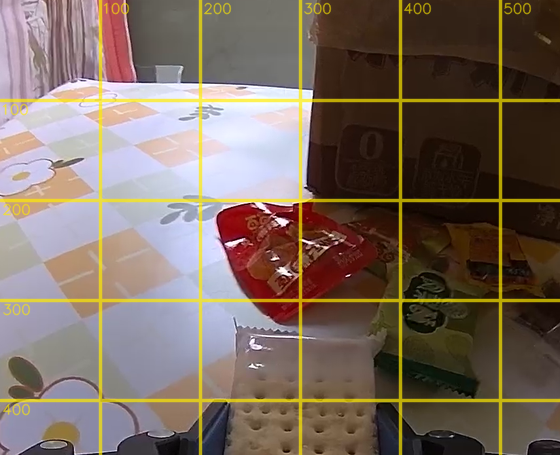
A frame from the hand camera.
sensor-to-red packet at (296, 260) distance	22.9 cm
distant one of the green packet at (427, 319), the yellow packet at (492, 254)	The yellow packet
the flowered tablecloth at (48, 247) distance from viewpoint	25.4 cm
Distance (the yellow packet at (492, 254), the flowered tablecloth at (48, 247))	24.3 cm
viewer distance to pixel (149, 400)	17.3 cm
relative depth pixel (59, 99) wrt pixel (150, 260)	24.3 cm
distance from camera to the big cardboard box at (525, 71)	22.5 cm
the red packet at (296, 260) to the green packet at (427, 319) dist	6.8 cm
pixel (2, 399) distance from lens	16.6 cm
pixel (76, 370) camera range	18.3 cm
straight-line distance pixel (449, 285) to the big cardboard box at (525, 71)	12.2 cm
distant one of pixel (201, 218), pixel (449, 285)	Pixel (201, 218)
